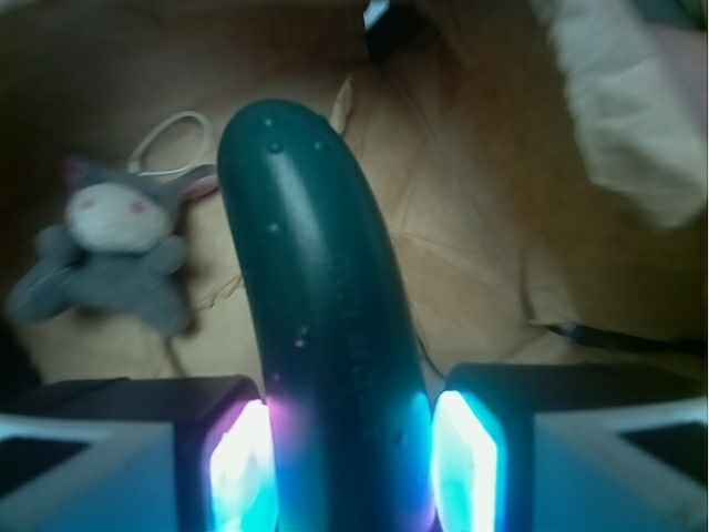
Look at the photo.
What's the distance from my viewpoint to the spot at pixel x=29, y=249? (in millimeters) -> 156 millimeters
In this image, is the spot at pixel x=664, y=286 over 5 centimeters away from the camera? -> Yep
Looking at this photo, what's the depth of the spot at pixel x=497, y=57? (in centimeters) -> 12.8 centimeters
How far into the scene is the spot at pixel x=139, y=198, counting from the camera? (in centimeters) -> 12.9 centimeters
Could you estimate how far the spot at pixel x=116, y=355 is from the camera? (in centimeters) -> 15.7 centimeters
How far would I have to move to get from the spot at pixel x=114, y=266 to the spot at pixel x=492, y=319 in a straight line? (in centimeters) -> 16.1 centimeters
